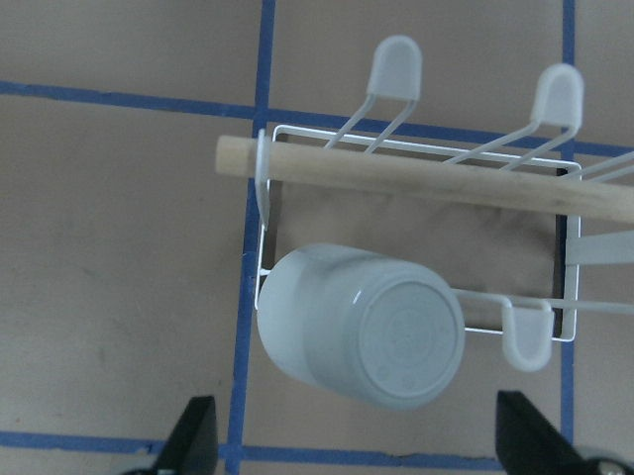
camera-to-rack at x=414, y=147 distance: 33 cm.
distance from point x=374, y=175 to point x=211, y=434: 10 cm.
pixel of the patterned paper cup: No patterned paper cup visible.
